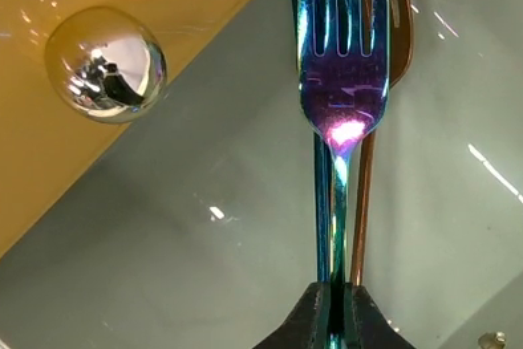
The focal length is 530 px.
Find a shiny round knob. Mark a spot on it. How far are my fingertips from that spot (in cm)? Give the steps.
Where the fingertips would meet: pixel (336, 295), depth ≈ 14.9 cm
Shiny round knob: pixel (106, 68), depth ≈ 10.1 cm
Ahead = object depth − fingertip depth = 10.1 − 14.9 = -4.8 cm
Right of the fingertips ≈ -4.5 cm
Down from the fingertips ≈ -5.1 cm
Total distance = √(ahead² + right² + down²) = √((-4.8)² + (-4.5)² + (-5.1)²) = 8.3 cm
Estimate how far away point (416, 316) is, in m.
0.24
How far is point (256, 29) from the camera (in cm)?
22.4
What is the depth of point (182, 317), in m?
0.24
